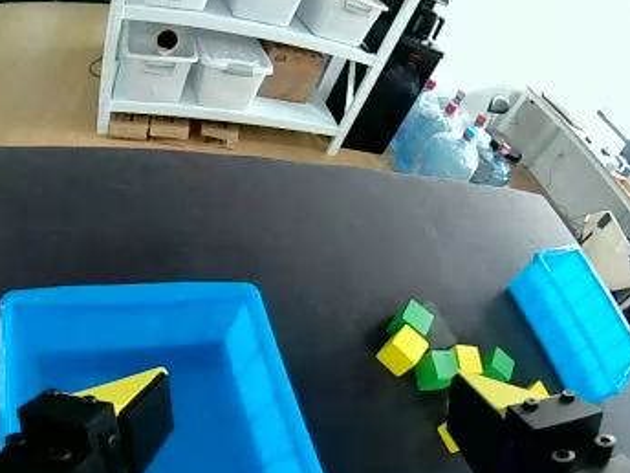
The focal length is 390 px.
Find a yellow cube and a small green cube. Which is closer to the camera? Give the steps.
Yellow cube: pixel (403, 351), depth: about 31.9 cm
Small green cube: pixel (500, 365), depth: about 35.2 cm
Depths: 31.9 < 35.2
Closer: yellow cube
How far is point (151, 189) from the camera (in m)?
0.361
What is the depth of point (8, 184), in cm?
28.9
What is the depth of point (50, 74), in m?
1.499
